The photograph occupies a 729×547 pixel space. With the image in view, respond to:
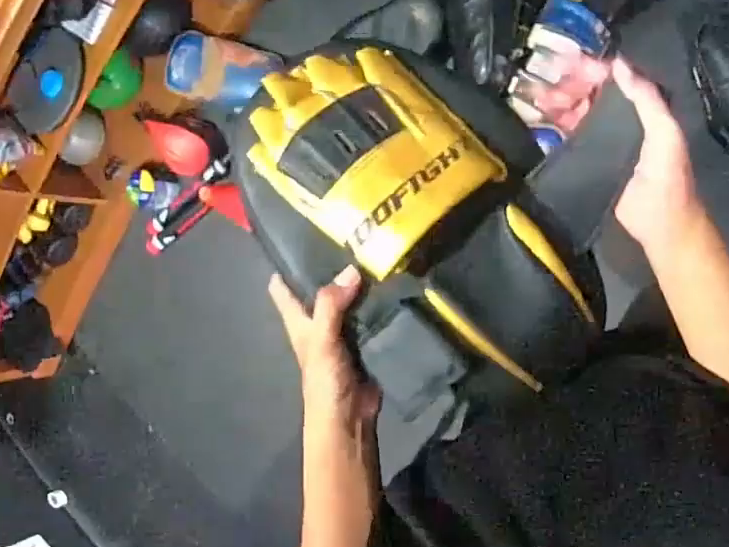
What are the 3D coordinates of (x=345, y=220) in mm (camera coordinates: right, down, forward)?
(-14, -39, 457)

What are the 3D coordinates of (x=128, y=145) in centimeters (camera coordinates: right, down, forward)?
(-70.5, -36.7, 171.3)

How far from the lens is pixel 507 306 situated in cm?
48.4

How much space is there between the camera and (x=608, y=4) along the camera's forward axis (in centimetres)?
128.2

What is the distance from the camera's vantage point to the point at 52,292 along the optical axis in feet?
6.071

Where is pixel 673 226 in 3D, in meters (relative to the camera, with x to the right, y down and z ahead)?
(0.227, -0.030, 0.414)

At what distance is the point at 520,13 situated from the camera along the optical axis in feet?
4.257

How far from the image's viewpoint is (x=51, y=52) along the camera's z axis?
1.410 meters

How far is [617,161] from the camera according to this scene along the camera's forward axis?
43.5cm

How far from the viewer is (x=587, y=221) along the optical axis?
462 mm

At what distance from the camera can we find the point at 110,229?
5.908 feet

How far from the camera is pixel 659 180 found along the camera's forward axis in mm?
411
